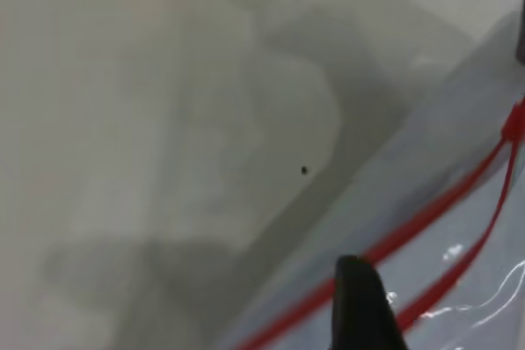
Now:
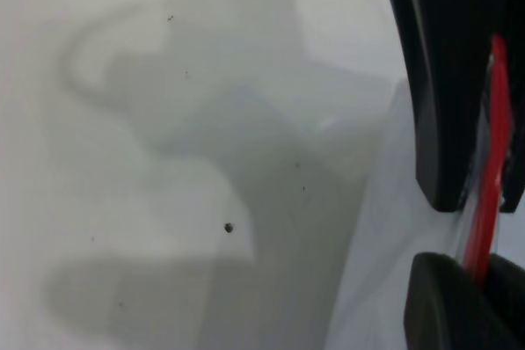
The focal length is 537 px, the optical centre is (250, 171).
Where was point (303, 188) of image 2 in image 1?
[369, 159]
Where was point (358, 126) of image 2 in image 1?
[426, 118]
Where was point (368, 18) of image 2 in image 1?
[454, 31]
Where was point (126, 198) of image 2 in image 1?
[226, 132]
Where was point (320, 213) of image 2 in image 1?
[379, 182]
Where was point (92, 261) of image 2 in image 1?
[191, 174]
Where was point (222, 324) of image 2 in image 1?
[282, 249]
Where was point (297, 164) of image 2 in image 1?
[368, 138]
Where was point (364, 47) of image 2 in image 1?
[445, 55]
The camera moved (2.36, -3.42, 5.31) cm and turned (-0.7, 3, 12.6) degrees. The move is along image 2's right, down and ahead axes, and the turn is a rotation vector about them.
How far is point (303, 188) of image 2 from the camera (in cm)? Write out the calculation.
Same point in image 1: (369, 159)
Lens distortion: small
With the camera's turn undone = (369, 159) rotated by (0.7, -3, -12.6) degrees = (334, 130)
Parallax in y = 130 - 188 = -58 px
Pixels from centre = 130 - 171 = -41 px
Depth = (focal length * move down - pixels from centre * move ahead) / parallax = (537 * (-3.42) - (-41) * 5.31) / (-58) = (-1836.54 - (-217.71)) / (-58) = -1618.83 / (-58) = 27.9 cm
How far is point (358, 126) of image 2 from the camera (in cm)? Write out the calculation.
Same point in image 1: (426, 118)
Lens distortion: small
With the camera's turn undone = (426, 118) rotated by (0.7, -3, -12.6) degrees = (380, 79)
Parallax in y = 79 - 126 = -47 px
Pixels from centre = 79 - 171 = -92 px
Depth = (focal length * move down - pixels from centre * move ahead) / parallax = (537 * (-3.42) - (-92) * 5.31) / (-47) = (-1836.54 - (-488.52)) / (-47) = -1348.02 / (-47) = 28.7 cm
